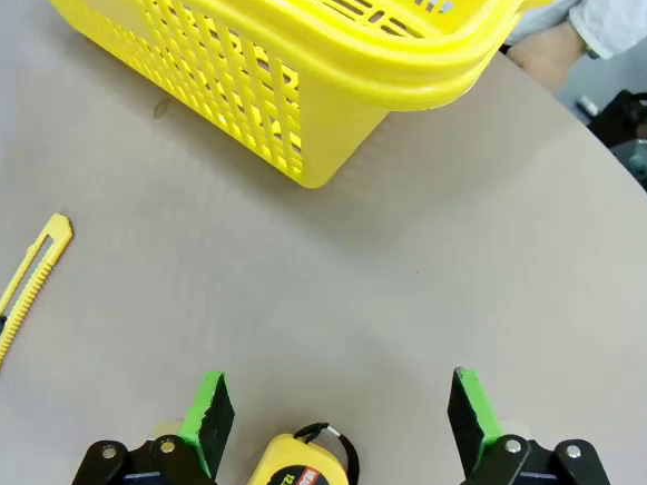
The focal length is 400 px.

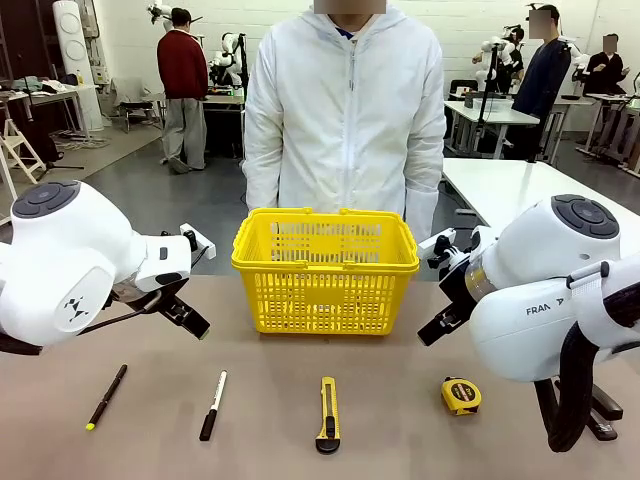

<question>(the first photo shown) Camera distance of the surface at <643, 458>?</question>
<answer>About 9.9 inches</answer>
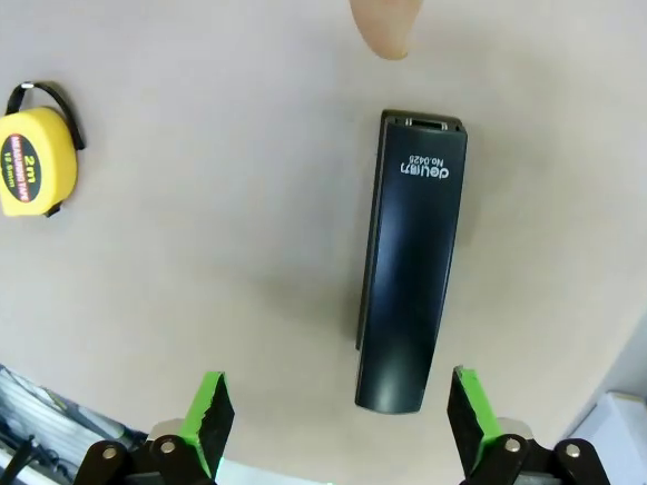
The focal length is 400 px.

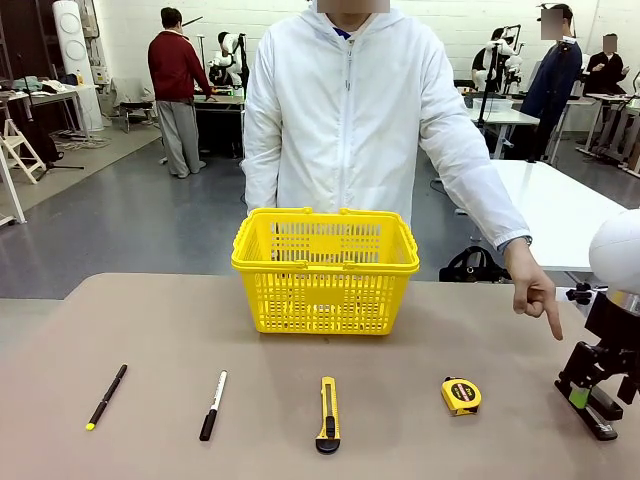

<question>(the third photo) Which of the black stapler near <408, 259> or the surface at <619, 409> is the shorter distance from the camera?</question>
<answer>The black stapler near <408, 259></answer>
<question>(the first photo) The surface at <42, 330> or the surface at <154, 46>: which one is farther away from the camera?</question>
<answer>The surface at <42, 330></answer>
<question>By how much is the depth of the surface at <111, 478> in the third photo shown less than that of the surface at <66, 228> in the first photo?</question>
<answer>6.4 inches</answer>
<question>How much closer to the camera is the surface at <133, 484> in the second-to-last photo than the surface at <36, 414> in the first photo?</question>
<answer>5.2 inches</answer>
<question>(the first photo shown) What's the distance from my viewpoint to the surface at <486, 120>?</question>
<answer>About 11.7 inches</answer>
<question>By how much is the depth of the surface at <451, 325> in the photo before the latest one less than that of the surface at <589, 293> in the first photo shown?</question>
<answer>3.2 inches</answer>
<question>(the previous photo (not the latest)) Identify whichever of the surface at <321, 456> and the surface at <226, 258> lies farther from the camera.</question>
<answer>The surface at <321, 456></answer>
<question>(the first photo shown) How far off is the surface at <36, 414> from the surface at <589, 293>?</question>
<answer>About 16.9 inches</answer>
